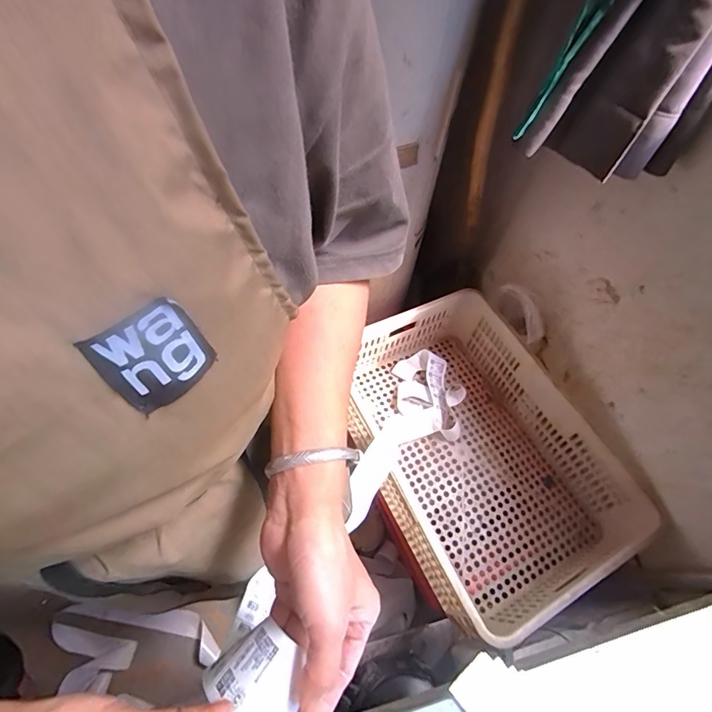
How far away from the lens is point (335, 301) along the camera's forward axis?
28.7cm

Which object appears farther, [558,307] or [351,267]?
[558,307]

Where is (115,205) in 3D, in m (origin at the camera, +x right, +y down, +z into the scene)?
(-0.074, -0.046, 0.131)

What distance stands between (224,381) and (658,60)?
574 mm

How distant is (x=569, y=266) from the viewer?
834 millimetres

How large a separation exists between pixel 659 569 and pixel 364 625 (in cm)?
69.5

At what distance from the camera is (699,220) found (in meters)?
0.549

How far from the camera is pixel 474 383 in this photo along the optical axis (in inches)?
39.30

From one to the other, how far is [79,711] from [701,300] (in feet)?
2.497

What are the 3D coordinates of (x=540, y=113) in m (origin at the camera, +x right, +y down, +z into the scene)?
(0.241, -0.317, 0.555)

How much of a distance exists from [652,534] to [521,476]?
23.2 cm

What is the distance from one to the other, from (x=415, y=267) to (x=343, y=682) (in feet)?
3.680

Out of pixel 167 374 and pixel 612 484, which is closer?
pixel 167 374

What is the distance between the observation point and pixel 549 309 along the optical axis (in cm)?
91.4

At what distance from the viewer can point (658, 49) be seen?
45.2cm

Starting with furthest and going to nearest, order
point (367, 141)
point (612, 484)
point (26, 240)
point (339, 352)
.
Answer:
point (612, 484)
point (339, 352)
point (367, 141)
point (26, 240)

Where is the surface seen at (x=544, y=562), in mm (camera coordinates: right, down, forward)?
(356, 391, 806)

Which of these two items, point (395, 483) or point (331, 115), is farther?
point (395, 483)

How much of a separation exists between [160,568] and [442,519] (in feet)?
2.062

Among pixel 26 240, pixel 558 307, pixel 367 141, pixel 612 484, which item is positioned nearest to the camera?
pixel 26 240

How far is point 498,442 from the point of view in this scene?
913mm

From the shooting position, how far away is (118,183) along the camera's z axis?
0.129 metres

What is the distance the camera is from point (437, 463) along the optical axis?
0.879m
